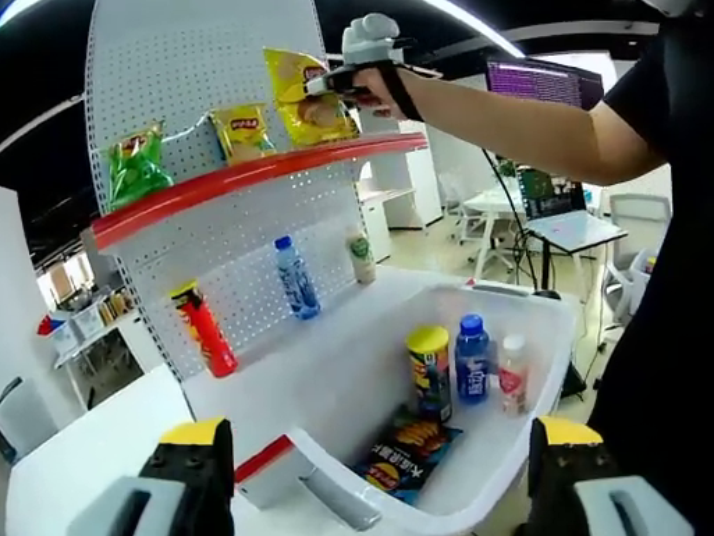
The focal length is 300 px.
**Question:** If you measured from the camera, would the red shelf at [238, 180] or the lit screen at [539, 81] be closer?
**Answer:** red shelf

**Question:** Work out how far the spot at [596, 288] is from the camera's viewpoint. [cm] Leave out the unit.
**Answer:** 184.4

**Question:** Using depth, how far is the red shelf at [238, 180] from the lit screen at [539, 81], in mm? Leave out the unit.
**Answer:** 969

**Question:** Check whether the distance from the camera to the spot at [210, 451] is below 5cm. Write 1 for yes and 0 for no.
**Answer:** 0

